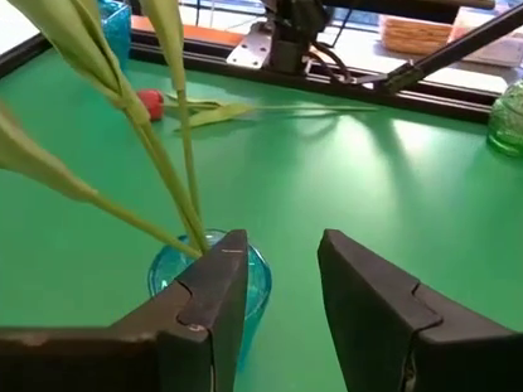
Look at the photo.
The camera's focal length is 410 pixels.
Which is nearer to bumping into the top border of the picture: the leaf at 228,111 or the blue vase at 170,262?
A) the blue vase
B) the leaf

B) the leaf

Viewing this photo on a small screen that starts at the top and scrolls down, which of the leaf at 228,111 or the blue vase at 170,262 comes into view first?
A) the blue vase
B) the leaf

B) the leaf

